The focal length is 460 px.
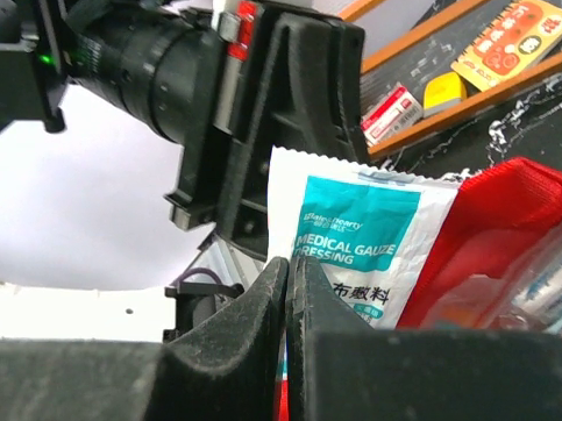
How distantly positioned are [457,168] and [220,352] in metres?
0.423

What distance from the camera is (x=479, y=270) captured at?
17.4 centimetres

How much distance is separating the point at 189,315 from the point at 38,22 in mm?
263

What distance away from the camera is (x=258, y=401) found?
0.079 m

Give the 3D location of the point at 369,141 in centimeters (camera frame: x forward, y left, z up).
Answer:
(52.7, -10.3, 8.0)

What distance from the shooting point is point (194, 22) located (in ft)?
0.690

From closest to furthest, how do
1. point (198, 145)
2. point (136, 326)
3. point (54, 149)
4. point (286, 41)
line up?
point (286, 41) → point (198, 145) → point (136, 326) → point (54, 149)

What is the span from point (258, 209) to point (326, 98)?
57 mm

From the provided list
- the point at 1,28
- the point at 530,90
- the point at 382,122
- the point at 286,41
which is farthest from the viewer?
the point at 382,122

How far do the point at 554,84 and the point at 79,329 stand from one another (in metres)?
0.464

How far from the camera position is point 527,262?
0.167 m

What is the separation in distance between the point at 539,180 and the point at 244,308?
0.096 m

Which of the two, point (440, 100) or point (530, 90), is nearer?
point (530, 90)

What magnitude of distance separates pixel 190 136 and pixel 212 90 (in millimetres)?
23

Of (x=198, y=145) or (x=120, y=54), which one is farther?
(x=120, y=54)

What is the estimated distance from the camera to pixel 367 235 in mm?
135

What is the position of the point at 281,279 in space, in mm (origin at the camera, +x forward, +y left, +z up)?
(122, 0, -18)

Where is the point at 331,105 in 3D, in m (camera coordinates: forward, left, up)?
(0.191, -0.021, 0.044)

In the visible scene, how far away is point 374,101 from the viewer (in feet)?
1.961

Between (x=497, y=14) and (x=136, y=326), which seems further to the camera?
(x=497, y=14)

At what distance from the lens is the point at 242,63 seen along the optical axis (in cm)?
16.9

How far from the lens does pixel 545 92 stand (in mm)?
413

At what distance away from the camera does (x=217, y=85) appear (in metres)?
0.178
